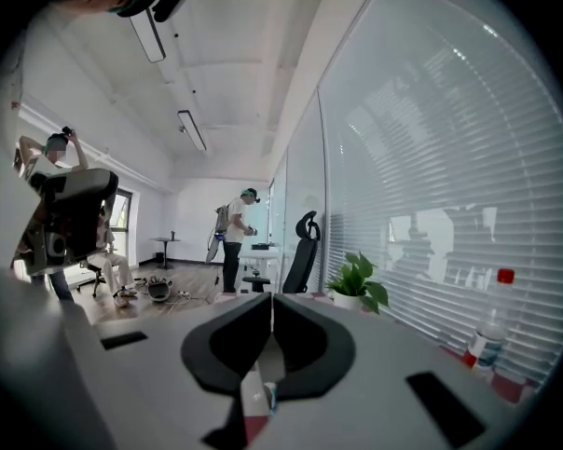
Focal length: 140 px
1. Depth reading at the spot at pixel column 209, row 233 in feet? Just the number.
11.9
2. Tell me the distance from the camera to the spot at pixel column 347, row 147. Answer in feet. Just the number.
2.4
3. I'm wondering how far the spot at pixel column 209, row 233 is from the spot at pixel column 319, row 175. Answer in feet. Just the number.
11.5
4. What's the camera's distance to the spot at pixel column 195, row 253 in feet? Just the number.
11.6
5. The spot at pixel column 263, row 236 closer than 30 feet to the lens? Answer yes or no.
Yes.
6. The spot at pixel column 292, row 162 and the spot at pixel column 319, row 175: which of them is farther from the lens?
spot at pixel column 292, row 162
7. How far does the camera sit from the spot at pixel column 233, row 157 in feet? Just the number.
12.5
